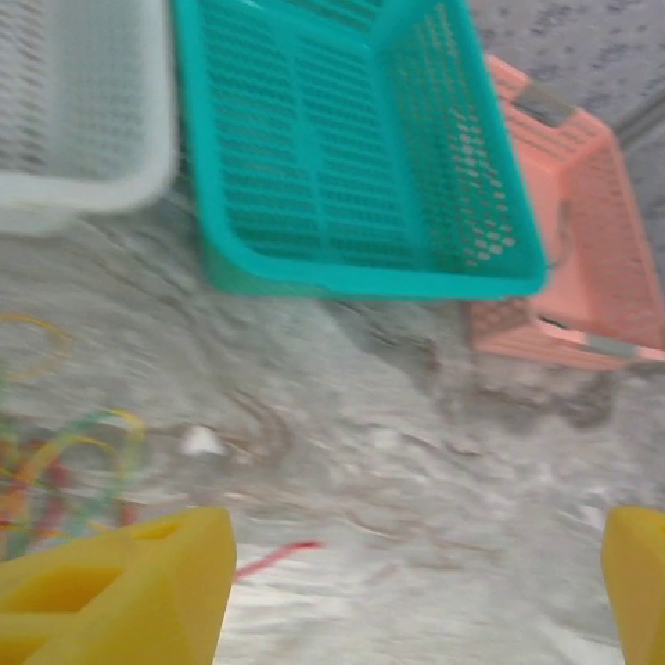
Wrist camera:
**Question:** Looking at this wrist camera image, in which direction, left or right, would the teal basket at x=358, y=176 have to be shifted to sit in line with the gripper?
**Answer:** Right.

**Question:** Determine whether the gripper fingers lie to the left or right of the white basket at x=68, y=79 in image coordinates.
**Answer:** Right.

